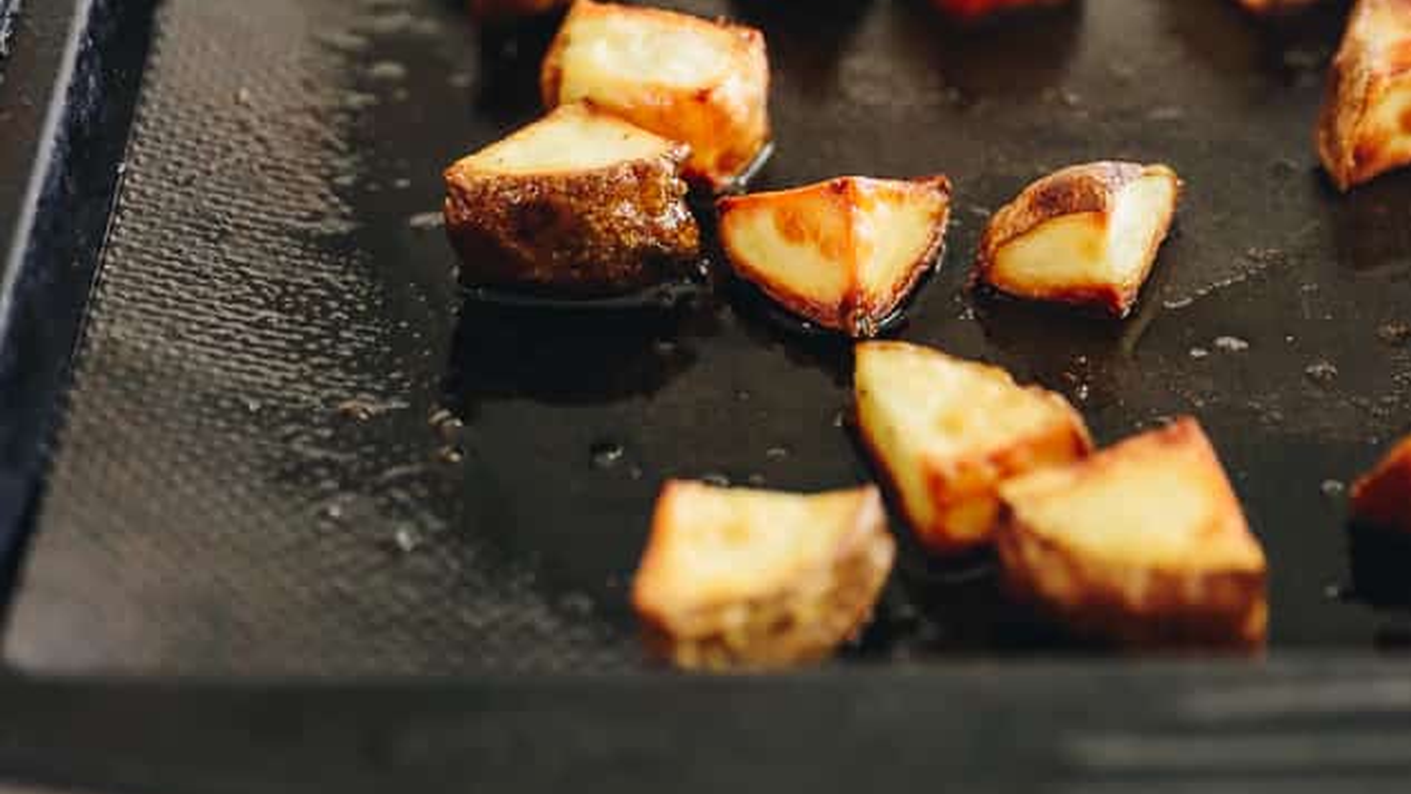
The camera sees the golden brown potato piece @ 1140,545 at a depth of 436 mm.
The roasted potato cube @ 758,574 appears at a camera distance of 437 mm.
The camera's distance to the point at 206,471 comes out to 464 mm.
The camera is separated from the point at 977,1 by 532 mm.
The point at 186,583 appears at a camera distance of 448 mm.
